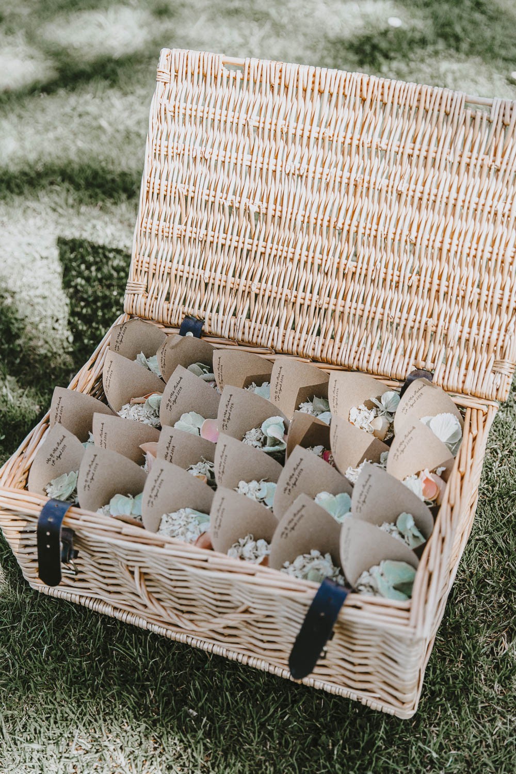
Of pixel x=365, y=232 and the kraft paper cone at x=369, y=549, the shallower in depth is the kraft paper cone at x=369, y=549.
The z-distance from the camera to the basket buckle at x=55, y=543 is 41 inches.
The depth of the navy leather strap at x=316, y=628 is 37 inches.
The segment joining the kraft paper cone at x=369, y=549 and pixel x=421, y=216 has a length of 17 inches.
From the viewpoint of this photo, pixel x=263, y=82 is 47 inches away.
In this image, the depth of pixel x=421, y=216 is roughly 47 inches.
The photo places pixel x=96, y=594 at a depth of 44 inches.
